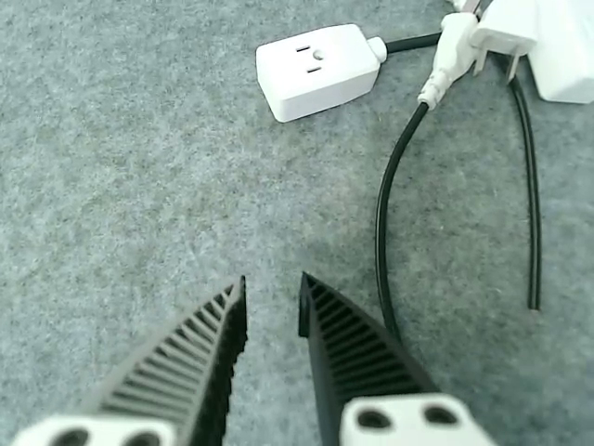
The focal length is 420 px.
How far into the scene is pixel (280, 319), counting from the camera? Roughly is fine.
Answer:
~17cm.
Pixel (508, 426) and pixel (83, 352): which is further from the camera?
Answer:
Pixel (83, 352).
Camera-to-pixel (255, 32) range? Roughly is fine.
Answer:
~22cm.
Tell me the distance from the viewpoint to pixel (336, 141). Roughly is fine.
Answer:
~19cm.
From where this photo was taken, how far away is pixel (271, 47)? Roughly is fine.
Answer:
~18cm.
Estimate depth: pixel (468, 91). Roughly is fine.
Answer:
~19cm.
